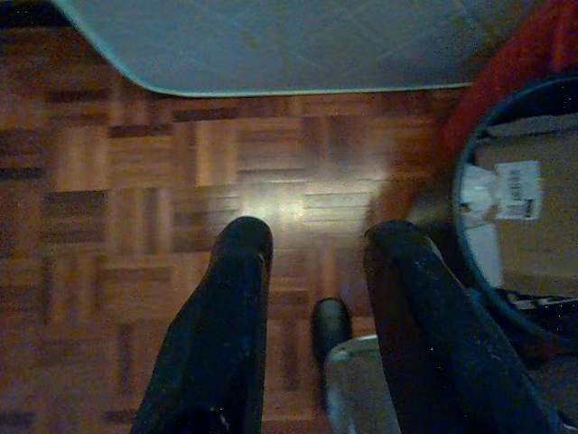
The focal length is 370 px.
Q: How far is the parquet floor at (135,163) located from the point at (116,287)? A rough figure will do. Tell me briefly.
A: I'd say 22 centimetres.
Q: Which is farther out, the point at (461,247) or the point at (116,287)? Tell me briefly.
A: I'd go with the point at (116,287).
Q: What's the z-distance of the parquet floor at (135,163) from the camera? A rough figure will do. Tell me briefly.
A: 65 centimetres, roughly.
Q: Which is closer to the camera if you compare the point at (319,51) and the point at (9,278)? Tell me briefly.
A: The point at (319,51), I think.
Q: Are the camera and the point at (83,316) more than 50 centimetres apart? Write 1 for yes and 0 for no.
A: 1
